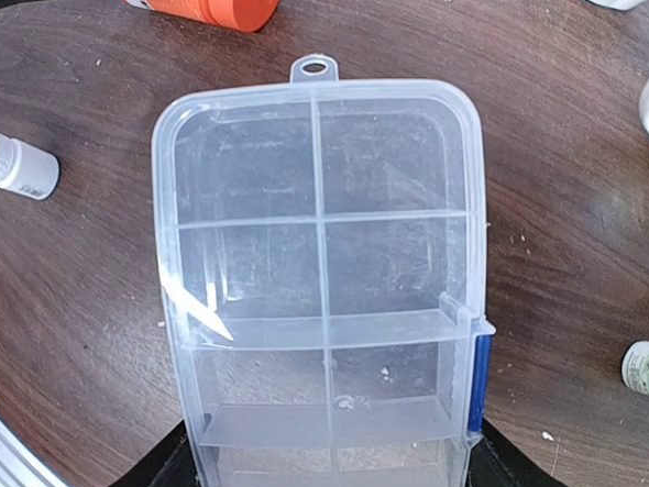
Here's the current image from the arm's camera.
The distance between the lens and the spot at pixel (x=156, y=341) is 0.19 metres.
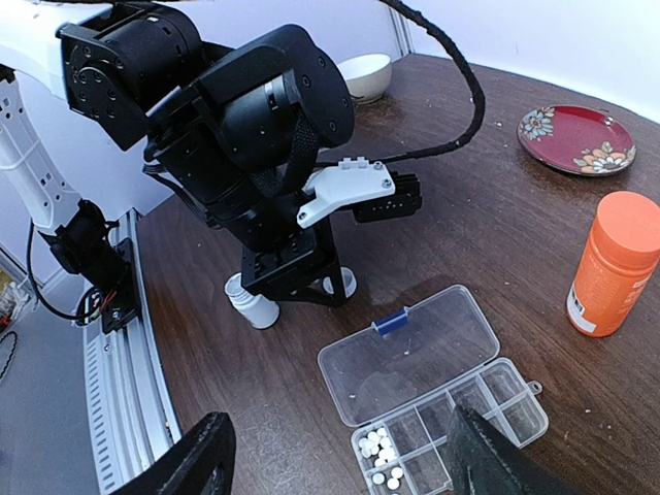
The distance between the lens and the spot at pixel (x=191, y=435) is 0.08 metres.
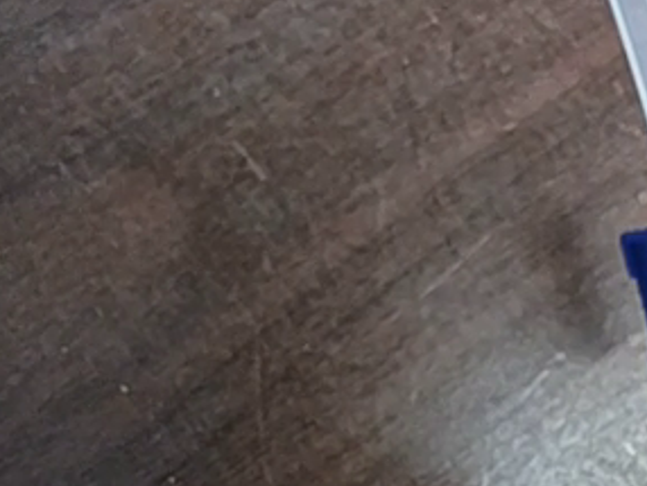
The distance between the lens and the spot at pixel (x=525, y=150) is 0.11 metres.
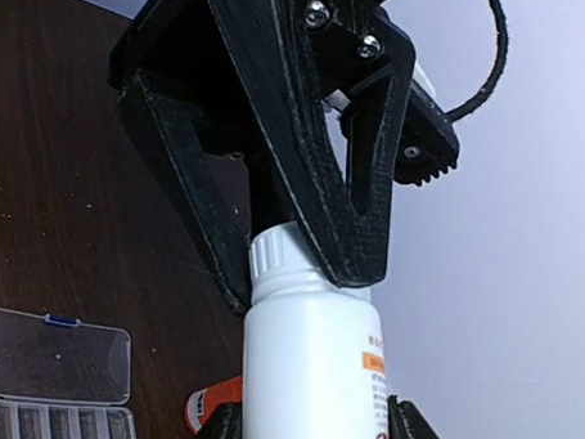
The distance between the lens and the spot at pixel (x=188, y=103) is 0.13 metres.
